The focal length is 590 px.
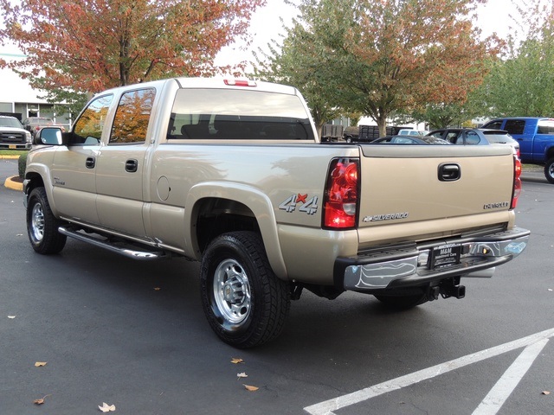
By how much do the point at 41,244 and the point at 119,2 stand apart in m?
6.47

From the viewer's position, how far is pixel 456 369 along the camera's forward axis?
4156mm

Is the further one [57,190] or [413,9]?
[413,9]

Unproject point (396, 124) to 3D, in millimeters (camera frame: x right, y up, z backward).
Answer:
(10587, 7300, -51906)

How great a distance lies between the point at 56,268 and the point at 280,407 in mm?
4112

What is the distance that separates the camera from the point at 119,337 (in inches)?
181

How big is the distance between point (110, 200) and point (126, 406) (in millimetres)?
2662

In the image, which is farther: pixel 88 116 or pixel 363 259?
pixel 88 116

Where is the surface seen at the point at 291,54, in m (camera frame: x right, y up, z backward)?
(0.68, 7.31, -27.97)

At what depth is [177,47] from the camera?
12.8 meters

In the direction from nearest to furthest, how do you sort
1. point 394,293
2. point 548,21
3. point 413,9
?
point 394,293
point 413,9
point 548,21

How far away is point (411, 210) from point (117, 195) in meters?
2.94

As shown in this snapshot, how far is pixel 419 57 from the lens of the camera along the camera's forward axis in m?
20.8

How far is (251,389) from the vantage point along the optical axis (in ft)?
12.3

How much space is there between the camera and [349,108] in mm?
25578

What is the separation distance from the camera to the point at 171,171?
492 cm

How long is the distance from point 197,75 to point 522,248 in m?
10.3

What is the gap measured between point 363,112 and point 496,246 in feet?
70.9

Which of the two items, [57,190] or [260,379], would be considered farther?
[57,190]

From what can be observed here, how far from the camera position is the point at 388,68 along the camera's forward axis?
21.8 m

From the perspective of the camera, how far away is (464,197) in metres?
4.32

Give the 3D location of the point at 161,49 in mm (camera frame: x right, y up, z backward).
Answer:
(-2470, 3376, -12562)

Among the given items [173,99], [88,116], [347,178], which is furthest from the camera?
[88,116]
